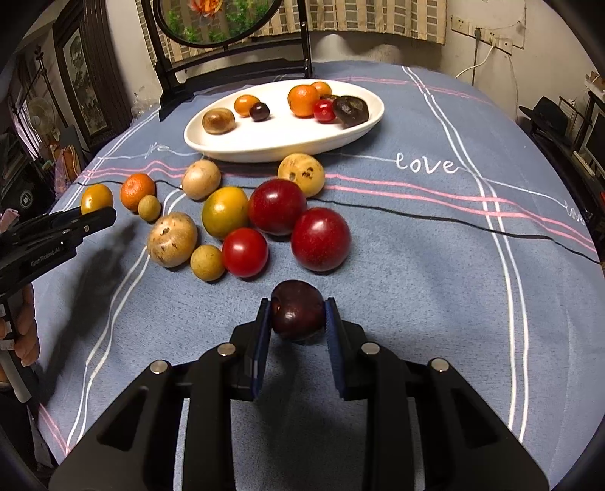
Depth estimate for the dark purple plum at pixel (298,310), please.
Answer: Approx. 108 mm.
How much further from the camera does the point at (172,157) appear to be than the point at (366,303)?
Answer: Approx. 134 mm.
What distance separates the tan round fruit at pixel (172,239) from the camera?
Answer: Approx. 153 mm.
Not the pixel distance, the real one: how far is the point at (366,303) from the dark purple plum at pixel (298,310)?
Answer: Approx. 51 mm.
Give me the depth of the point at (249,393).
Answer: Approx. 63 mm.
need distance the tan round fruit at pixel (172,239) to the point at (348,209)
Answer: Approx. 137 mm.
